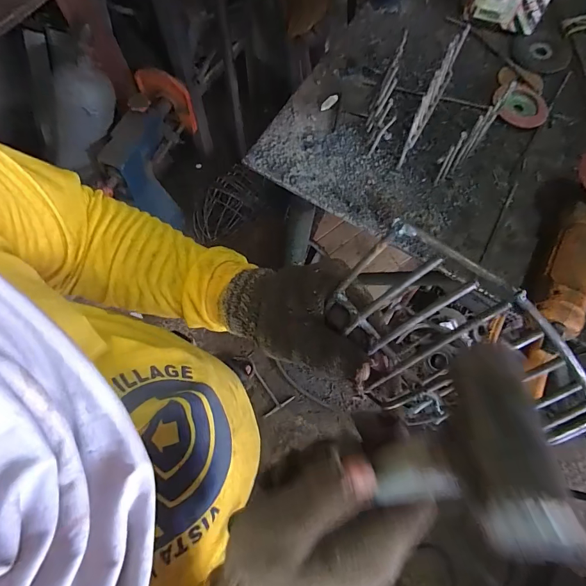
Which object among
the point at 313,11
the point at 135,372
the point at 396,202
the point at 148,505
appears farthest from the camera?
the point at 313,11

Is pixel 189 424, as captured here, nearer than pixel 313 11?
Yes

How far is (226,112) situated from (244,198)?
1.057 ft

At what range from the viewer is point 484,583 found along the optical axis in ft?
3.367

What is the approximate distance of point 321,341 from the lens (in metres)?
0.253

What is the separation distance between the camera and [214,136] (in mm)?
1535

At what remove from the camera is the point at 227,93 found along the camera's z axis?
1.405m

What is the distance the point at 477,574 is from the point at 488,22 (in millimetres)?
1398

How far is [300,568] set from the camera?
15.8 cm

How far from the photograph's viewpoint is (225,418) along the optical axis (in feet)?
1.105

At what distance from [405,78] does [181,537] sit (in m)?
0.713

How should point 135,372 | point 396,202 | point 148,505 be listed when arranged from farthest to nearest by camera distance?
point 396,202
point 135,372
point 148,505

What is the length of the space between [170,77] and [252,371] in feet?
3.254

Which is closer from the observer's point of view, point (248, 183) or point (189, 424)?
point (189, 424)

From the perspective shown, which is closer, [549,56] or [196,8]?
[549,56]

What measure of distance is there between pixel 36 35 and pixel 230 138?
65.1cm

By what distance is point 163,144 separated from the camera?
4.037 ft

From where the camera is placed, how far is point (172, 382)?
1.024ft

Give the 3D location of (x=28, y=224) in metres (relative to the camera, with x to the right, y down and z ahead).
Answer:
(-0.182, -0.046, 0.259)

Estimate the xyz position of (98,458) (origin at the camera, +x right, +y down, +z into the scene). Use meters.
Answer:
(-0.105, 0.090, 0.192)

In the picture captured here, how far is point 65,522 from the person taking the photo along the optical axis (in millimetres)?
164

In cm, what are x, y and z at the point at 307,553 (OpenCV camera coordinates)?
(0.7, 12.0, 15.9)
